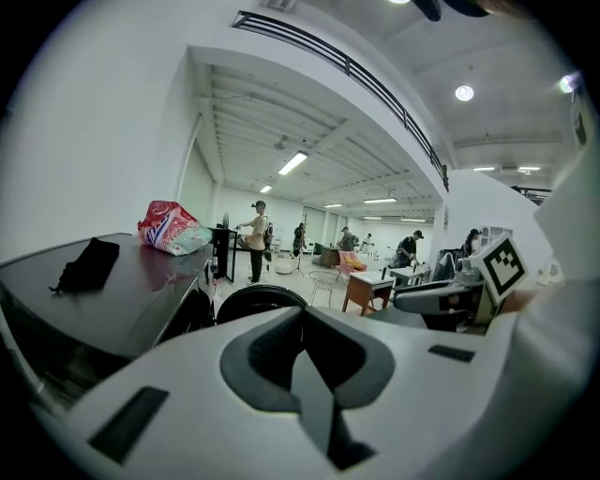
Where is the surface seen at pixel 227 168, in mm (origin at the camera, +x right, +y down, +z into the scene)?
(-2319, -2222, 3883)

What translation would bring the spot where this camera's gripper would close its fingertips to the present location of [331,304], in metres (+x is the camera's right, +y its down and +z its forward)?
(0.557, 1.174, 2.370)

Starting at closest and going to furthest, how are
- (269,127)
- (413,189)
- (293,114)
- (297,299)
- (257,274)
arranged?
1. (297,299)
2. (293,114)
3. (269,127)
4. (257,274)
5. (413,189)

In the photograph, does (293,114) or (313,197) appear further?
(313,197)

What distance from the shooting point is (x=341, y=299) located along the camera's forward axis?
2686mm

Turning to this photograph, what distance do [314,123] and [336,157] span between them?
106.5 cm

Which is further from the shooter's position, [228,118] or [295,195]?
[295,195]

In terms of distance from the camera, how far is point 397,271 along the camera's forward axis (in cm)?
250.7

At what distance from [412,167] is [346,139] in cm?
132.1

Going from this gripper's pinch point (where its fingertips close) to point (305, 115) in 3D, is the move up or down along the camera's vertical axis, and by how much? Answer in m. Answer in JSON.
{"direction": "up", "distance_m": 1.848}

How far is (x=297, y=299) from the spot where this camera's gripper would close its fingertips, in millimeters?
566

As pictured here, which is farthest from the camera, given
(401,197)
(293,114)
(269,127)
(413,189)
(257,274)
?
(401,197)

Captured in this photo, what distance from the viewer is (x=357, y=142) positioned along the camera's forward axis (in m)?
2.108

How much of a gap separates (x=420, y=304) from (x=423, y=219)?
6044 millimetres

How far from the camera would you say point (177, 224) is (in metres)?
0.382

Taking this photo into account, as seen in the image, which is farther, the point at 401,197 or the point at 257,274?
the point at 401,197

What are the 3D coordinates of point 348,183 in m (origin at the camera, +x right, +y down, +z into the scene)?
(1.455, -1.724, 4.093)

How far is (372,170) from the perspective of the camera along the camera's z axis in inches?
116.57

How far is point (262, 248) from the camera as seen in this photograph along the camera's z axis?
9.014 ft

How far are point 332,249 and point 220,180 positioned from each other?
4504mm

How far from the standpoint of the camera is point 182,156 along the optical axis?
4.493 ft

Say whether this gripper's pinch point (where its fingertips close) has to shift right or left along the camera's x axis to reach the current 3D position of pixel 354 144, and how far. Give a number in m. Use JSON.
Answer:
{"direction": "right", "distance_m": 0.953}

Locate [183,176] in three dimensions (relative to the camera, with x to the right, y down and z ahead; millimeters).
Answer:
(-1603, -848, 1504)

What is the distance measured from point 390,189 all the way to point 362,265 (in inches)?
95.09

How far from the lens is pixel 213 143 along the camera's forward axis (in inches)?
93.45

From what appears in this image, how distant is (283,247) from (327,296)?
2.802 metres

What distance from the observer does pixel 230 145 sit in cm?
261.6
